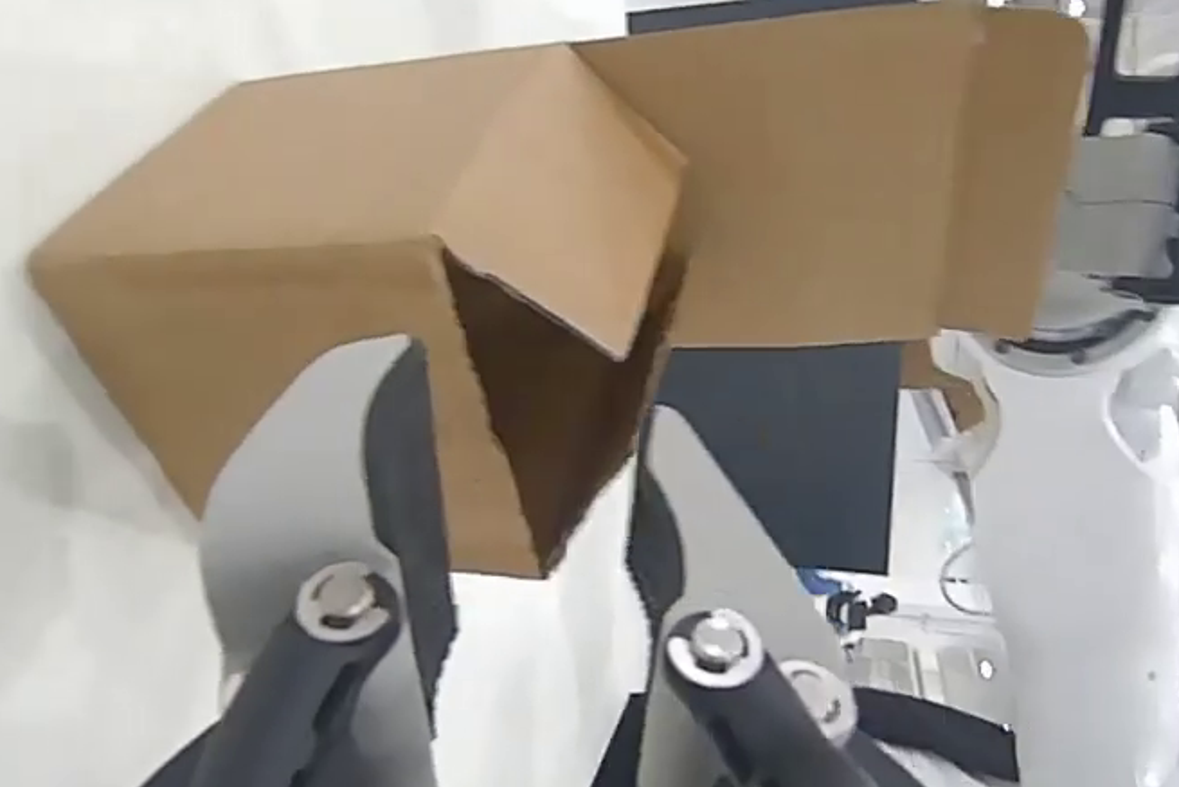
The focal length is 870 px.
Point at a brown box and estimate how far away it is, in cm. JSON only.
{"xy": [555, 213], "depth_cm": 14.9}
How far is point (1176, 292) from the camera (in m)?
0.216
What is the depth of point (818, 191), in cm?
18.5
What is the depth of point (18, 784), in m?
0.148
